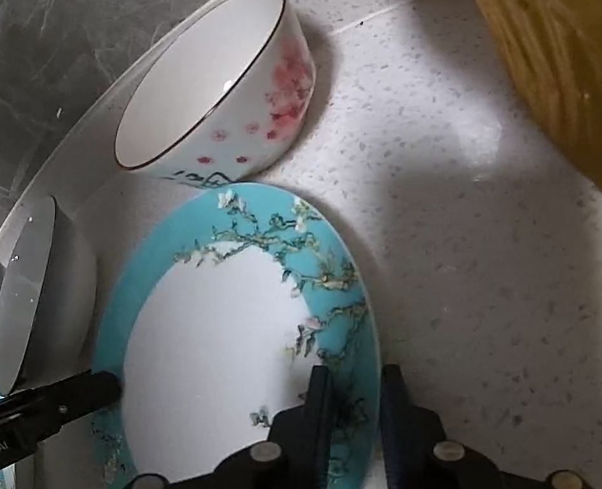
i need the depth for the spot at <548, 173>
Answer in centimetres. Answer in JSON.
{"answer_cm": 11.8}

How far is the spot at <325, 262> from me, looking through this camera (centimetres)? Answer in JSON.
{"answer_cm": 14.8}

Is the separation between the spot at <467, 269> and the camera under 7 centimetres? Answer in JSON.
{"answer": false}

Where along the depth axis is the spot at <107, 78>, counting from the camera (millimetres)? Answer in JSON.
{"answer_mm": 253}

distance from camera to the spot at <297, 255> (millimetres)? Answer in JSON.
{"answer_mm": 159}

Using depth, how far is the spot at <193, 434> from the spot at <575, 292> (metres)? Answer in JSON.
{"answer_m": 0.170}

